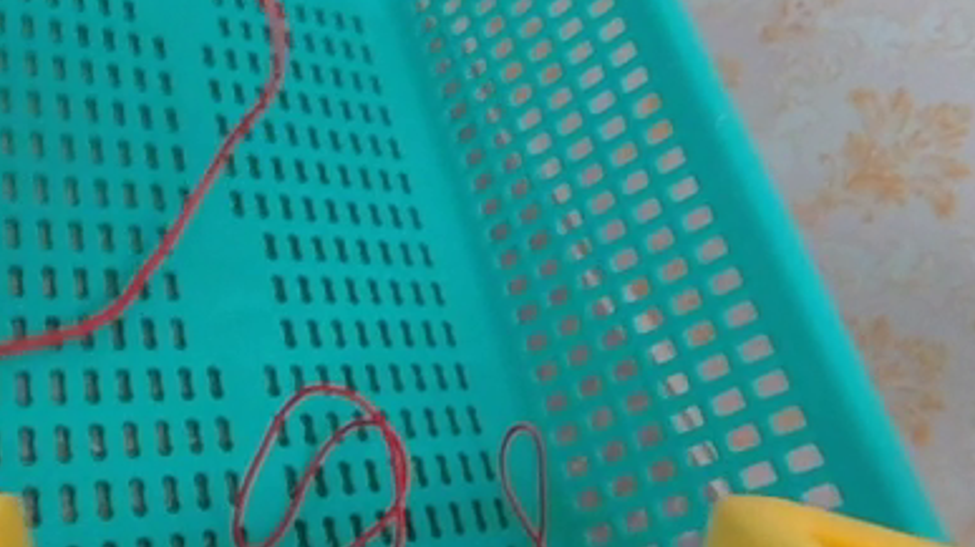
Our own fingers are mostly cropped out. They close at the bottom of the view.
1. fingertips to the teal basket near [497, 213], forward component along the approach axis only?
247 millimeters
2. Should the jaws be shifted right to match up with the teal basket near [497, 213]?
Yes
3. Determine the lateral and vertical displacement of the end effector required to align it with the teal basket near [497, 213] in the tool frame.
Right 47 millimeters, down 95 millimeters
